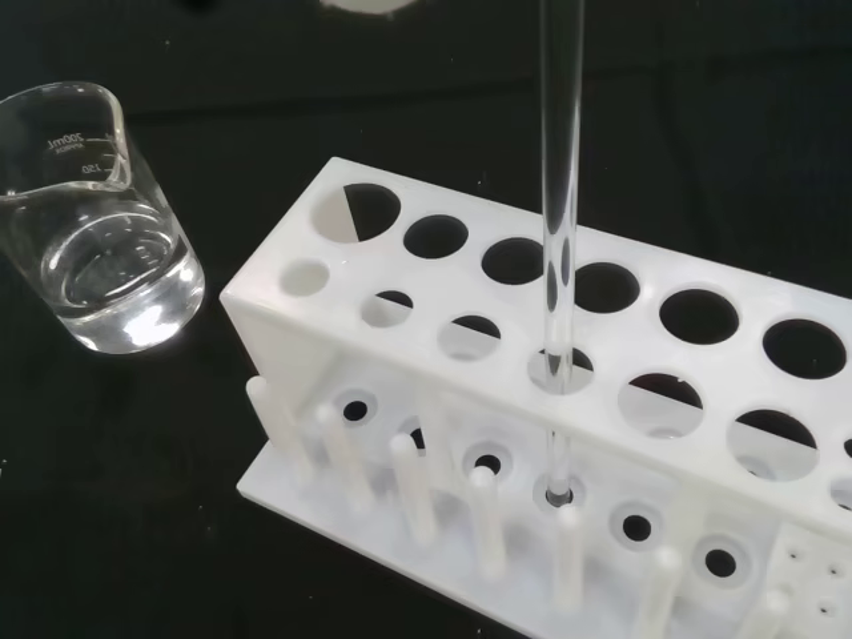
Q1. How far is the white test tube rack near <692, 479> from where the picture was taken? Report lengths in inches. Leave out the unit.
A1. 8.1

